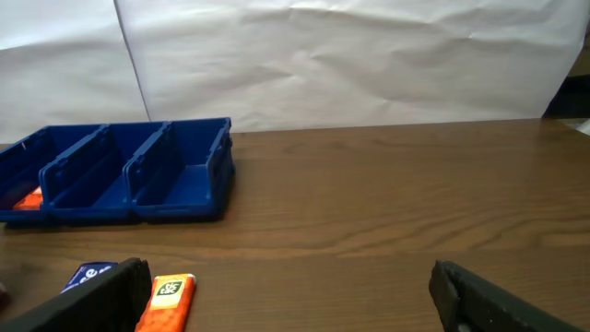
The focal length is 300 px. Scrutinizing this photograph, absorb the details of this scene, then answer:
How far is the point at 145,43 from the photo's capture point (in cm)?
51.3

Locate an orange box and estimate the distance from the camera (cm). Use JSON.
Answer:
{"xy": [170, 297], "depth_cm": 26.4}

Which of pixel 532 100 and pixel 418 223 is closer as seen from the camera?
pixel 418 223

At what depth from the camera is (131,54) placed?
1.713 ft

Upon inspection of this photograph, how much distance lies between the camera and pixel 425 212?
379 mm

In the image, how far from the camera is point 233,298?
0.929ft

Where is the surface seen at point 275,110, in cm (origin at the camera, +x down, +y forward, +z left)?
(-11.3, 58.1, 3.5)

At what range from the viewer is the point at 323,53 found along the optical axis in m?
0.531

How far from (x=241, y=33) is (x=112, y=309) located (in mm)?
504

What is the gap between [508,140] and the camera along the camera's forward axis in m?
0.539

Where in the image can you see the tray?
[184, 199]

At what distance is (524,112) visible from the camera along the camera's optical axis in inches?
24.02

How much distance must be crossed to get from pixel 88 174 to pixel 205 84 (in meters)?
0.246

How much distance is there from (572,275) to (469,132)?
1.118ft

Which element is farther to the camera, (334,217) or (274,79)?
(274,79)

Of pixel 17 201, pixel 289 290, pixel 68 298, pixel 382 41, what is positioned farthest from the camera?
pixel 382 41

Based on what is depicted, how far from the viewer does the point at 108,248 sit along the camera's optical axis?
0.347 meters

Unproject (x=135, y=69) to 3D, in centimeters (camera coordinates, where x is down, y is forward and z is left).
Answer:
(-17.7, 53.5, 28.1)

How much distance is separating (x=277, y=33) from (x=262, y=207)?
0.299 metres

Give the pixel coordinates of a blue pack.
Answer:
(88, 275)
